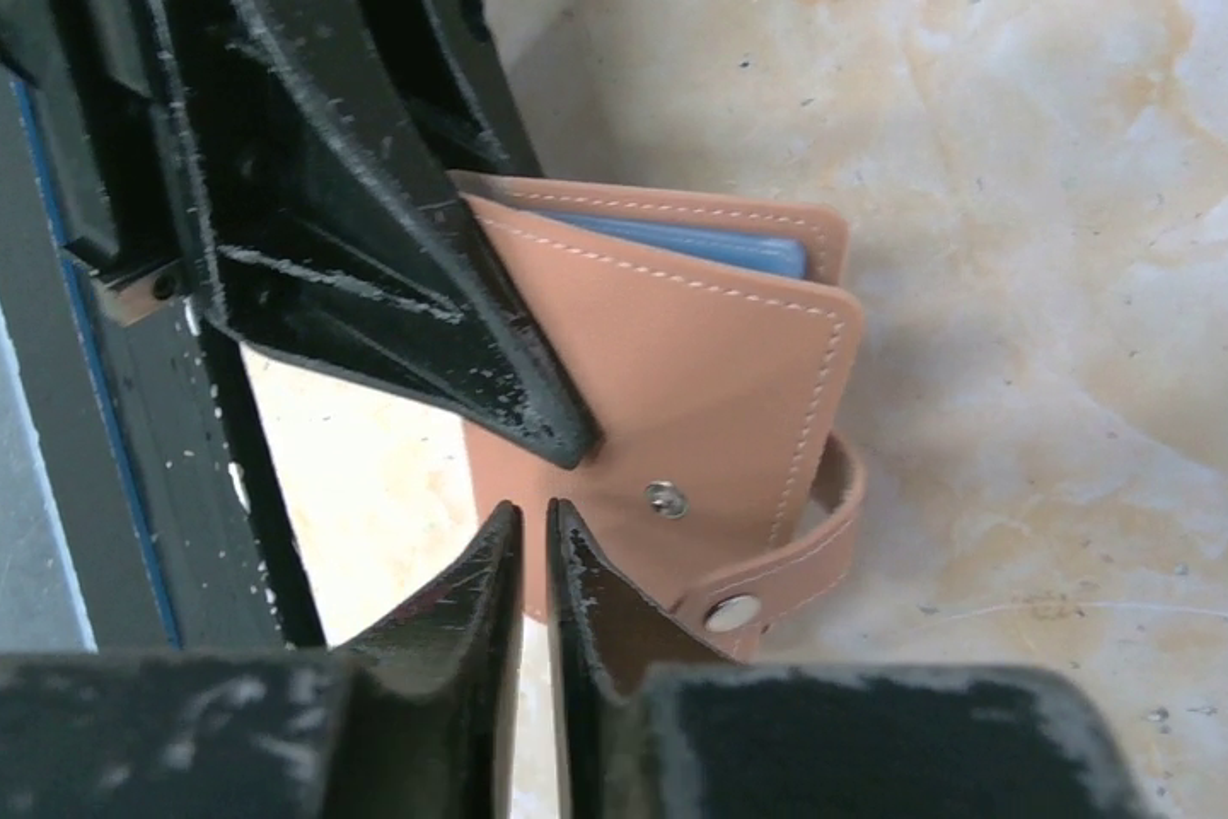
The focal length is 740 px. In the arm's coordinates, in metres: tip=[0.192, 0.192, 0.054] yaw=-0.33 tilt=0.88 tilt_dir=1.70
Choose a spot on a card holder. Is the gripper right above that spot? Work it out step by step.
Card holder: pixel (706, 345)
Spot straight below the gripper: (620, 478)
Offset right in the picture ≈ 0.038 m
Offset up in the picture ≈ 0.034 m
Picture right, in the arm's axes = (cos(yaw), sin(yaw)) = (cos(-0.33), sin(-0.33)) = (0.946, -0.324)
Picture up, in the arm's axes = (-sin(yaw), cos(yaw)) = (0.324, 0.946)
Move = offset right * picture right + offset up * picture up = 0.038 * (0.946, -0.324) + 0.034 * (0.324, 0.946) = (0.047, 0.020) m
Goal = tip + move = (0.192, 0.192) + (0.047, 0.020) = (0.239, 0.212) m
Length of the move = sqrt(0.047^2 + 0.020^2) = 0.051 m
Lined up (within 0.02 m)? 0.051 >= 0.02, so no
